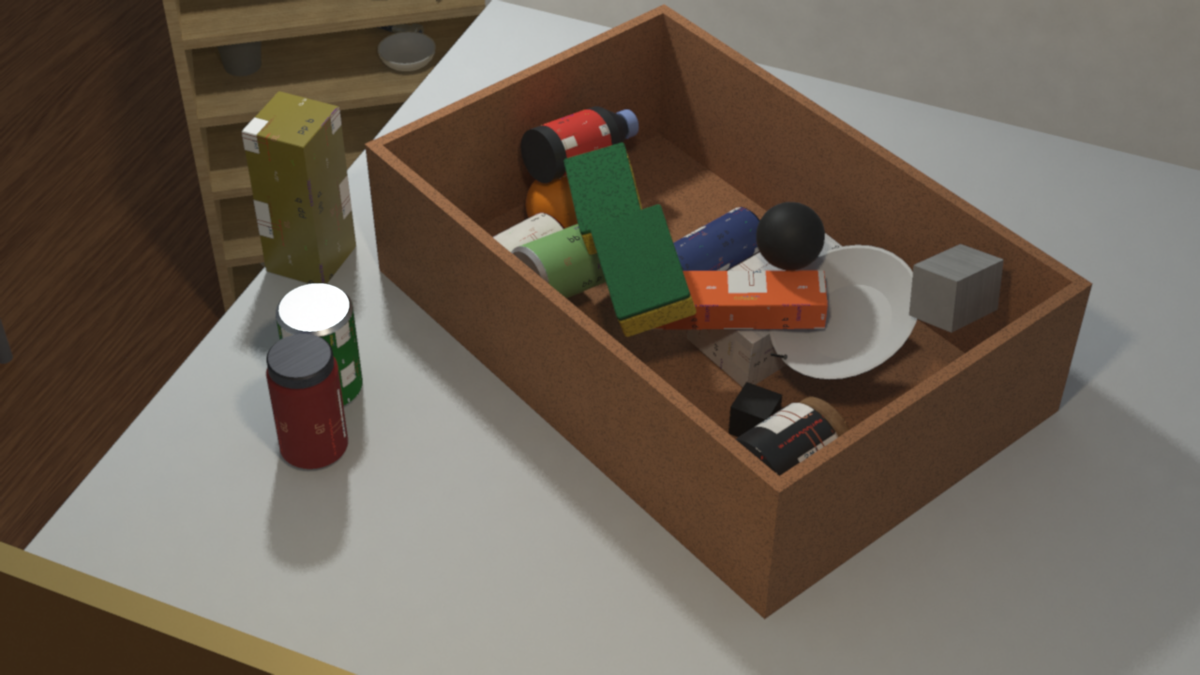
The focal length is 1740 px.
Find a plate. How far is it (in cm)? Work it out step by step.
Position in the image: (853, 314)
Endpoints: (817, 377), (880, 248)
Size in the image = sqrt((880 - 817)^2 + (377 - 248)^2) = 144 px
Physical size: about 14.7 cm
Distance from the camera = focal length * physical size / size in the image = 1740 * 14.7 / 144 = 177.6 cm
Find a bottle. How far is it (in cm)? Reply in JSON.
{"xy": [573, 140], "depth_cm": 181.7}
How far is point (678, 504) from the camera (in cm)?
156.6
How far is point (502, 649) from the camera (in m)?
1.51
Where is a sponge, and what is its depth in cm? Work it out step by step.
Position in the image: (601, 188)
Endpoints: (573, 206), (637, 190)
Size in the image = sqrt((637 - 573)^2 + (206 - 190)^2) = 66 px
Physical size: about 6.5 cm
Distance from the camera = focal length * physical size / size in the image = 1740 * 6.5 / 66 = 171.4 cm
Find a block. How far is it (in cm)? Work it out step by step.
Position in the image: (955, 287)
Endpoints: (912, 282), (999, 293)
Size in the image = sqrt((999 - 912)^2 + (293 - 282)^2) = 88 px
Physical size: about 8.6 cm
Distance from the camera = focal length * physical size / size in the image = 1740 * 8.6 / 88 = 170.0 cm
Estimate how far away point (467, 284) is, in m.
1.71
